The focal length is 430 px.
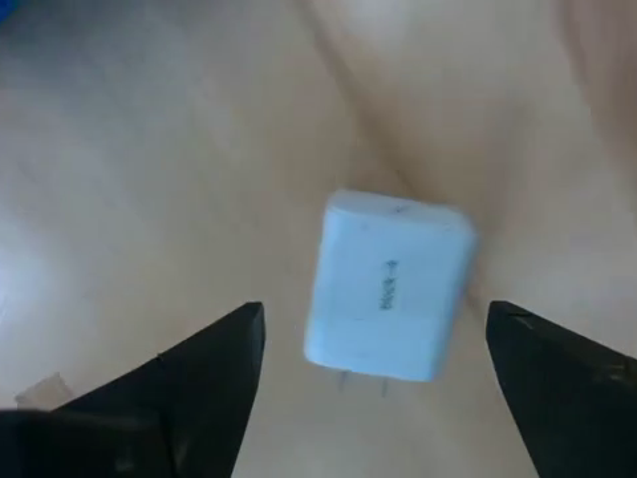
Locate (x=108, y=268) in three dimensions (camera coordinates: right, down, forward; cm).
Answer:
(-6.8, 1.0, 14.2)

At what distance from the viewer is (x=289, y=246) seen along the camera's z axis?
0.439 ft

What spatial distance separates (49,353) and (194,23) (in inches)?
4.80

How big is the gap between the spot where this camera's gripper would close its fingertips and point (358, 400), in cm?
5.4

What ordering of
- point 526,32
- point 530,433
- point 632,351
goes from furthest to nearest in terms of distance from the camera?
point 632,351 → point 526,32 → point 530,433

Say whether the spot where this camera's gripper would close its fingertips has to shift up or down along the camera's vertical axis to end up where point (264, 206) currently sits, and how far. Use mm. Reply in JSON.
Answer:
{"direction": "up", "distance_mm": 30}

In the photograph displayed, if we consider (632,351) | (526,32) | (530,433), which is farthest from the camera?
(632,351)

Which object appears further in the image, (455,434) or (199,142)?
(455,434)

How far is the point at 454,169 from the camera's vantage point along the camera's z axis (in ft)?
0.40

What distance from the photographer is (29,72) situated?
4.95 inches

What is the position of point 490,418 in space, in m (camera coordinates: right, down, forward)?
(0.060, 0.063, 0.146)

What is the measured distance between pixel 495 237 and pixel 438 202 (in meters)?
0.02

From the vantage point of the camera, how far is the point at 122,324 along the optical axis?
148 millimetres

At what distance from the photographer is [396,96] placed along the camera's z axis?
11.8cm

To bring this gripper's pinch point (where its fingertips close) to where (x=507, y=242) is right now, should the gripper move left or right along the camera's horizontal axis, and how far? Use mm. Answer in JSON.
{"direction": "right", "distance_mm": 42}

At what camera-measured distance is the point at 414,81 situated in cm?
11.6

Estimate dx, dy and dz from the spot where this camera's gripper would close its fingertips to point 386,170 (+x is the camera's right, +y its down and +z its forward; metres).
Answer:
(0.004, -0.040, 0.015)

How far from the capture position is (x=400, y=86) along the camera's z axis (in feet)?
0.38

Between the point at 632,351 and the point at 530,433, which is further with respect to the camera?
the point at 632,351

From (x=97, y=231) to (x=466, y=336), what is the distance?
12.3 centimetres

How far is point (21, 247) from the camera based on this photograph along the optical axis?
14.3 cm

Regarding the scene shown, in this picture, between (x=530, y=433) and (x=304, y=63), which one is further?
(x=304, y=63)

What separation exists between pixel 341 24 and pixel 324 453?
143 millimetres

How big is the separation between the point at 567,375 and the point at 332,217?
5.7 centimetres

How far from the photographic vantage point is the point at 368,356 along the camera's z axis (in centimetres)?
11.0

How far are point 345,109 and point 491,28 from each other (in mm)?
44

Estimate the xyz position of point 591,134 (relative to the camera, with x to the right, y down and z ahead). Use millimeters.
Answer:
(76, -29, 116)
